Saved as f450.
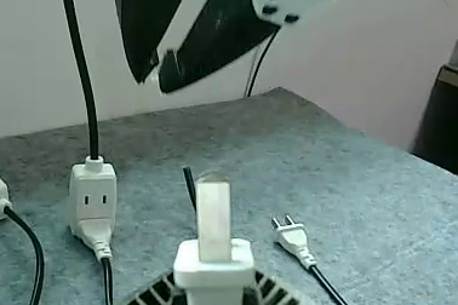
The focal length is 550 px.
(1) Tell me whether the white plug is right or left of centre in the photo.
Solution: left
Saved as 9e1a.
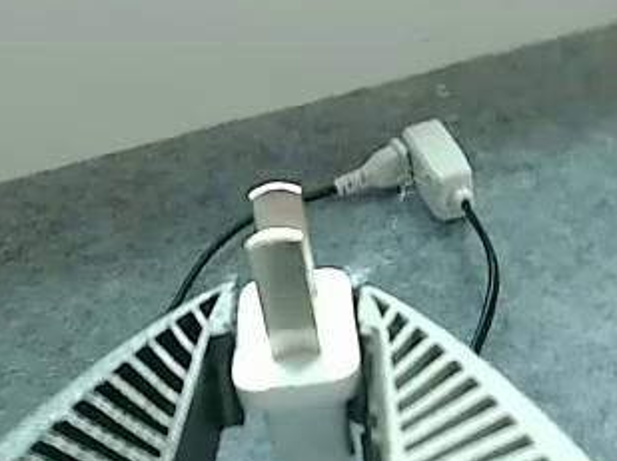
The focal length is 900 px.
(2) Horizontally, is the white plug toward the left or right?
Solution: right
